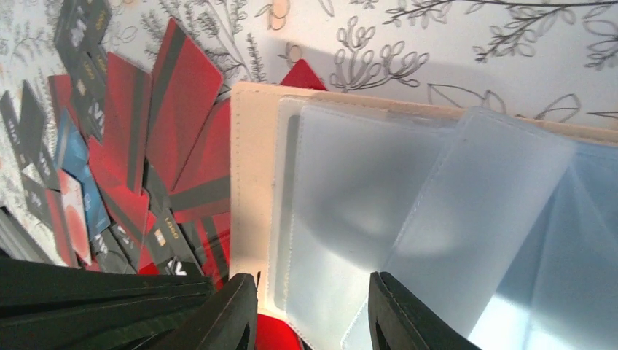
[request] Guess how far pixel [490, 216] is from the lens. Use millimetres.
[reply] I'd estimate 80 mm.
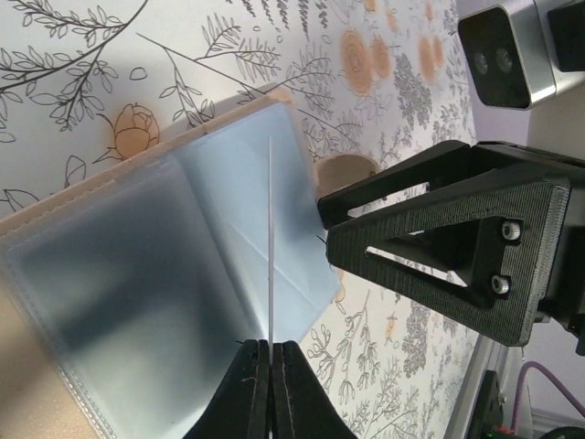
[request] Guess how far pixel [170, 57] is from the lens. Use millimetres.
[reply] I'd estimate 136 mm.
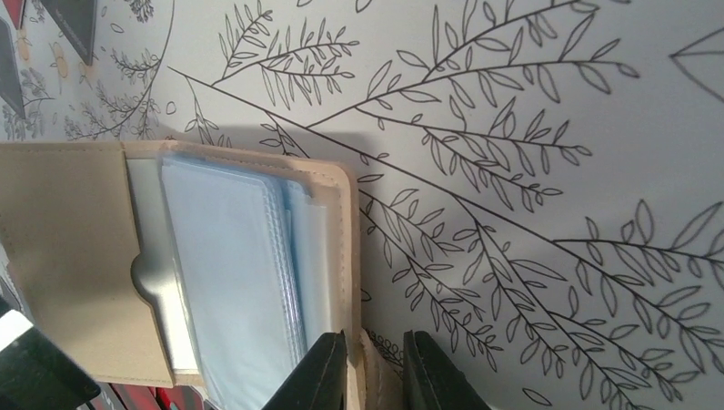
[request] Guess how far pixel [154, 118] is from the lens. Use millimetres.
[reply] I'd estimate 144 mm.
